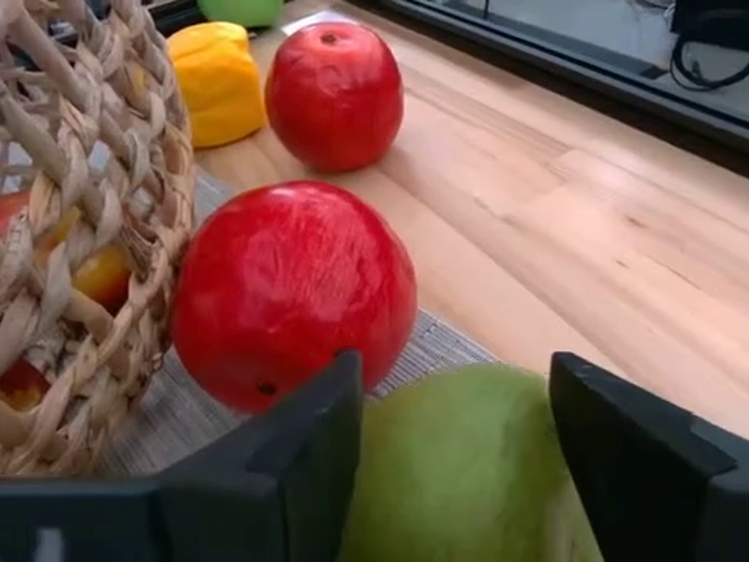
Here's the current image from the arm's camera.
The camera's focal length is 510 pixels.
In this photo, which way must the green pear at (457, 459) travel vertically to reach the basket at (47, 234): up or down?
Answer: up
Does 2 centimetres of forward motion undershoot the red apple at (292, 294), in terms of where the gripper's fingertips end up? Return a boolean.
Answer: True
From where the camera sits, is the red apple at (292, 294) farther or closer than the green pear at (457, 459)?
Answer: farther
What is the camera-frame offset (left/right, up/down, forward/back) of the red apple at (292, 294) relative to the basket at (47, 234)? [centimeters] Use signs: + is right and up and forward.
Answer: [+4.8, -1.4, +2.8]
For the red apple at (292, 294) to end up at the green pear at (457, 459), does it shift right or left?
Answer: right
